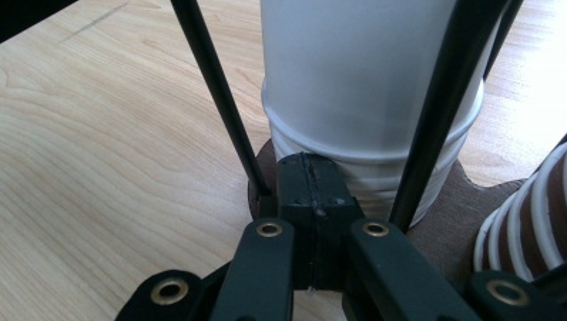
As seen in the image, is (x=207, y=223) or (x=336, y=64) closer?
(x=336, y=64)

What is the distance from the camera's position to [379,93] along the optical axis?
7.3 cm

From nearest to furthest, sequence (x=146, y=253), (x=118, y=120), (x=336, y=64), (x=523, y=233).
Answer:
1. (x=336, y=64)
2. (x=523, y=233)
3. (x=146, y=253)
4. (x=118, y=120)

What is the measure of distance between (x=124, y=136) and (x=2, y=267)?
99mm

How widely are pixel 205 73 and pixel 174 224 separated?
101 millimetres

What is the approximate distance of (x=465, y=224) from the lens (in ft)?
0.444

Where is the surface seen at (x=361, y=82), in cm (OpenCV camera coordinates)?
(1.8, -1.8, 7.2)

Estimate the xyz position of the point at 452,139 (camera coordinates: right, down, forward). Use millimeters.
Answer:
(45, -6, 84)

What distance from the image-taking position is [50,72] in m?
0.278

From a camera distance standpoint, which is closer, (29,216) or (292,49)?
(292,49)

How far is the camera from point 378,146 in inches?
3.35

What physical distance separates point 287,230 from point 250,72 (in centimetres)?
19.3

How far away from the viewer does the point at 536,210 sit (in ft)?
0.283

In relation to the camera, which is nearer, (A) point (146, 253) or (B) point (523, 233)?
(B) point (523, 233)

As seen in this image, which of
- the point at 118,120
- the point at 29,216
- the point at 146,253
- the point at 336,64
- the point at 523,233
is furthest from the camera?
the point at 118,120

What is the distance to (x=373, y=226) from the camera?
0.240ft

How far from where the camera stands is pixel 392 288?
5.4cm

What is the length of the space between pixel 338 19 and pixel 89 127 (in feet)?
0.728

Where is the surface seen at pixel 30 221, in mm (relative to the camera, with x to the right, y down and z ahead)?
(-149, 36, 178)

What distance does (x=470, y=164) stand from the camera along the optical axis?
16.7cm

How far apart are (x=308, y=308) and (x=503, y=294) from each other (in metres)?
0.090

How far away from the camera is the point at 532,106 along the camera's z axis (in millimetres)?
187

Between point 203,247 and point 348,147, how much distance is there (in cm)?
10.1
